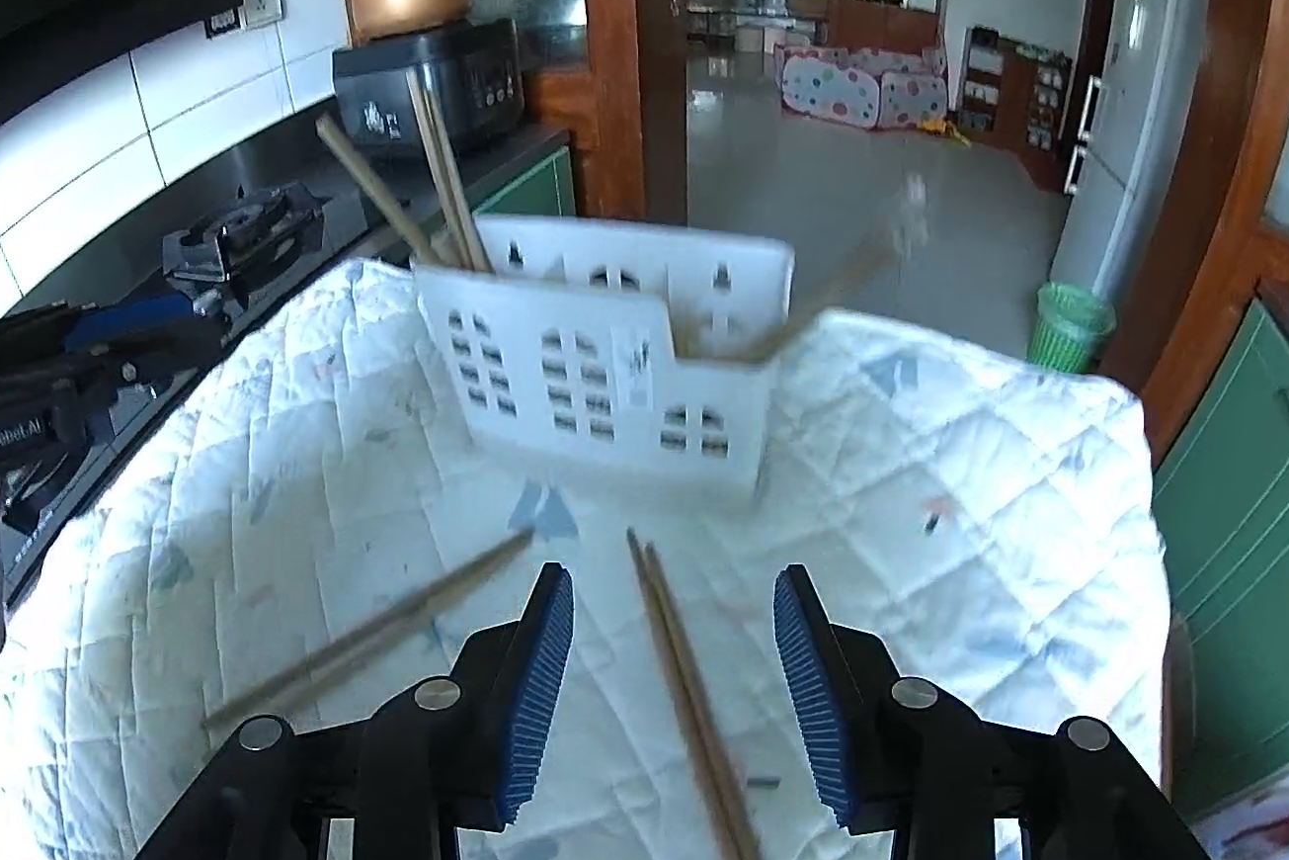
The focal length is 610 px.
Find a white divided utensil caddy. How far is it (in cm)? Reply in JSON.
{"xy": [562, 360], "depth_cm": 30.2}
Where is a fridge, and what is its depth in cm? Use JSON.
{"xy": [1116, 182], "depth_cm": 136.8}
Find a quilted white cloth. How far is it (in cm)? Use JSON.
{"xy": [321, 480], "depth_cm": 37.8}
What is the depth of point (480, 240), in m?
0.34
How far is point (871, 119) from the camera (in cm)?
330.1
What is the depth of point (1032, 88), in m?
3.02
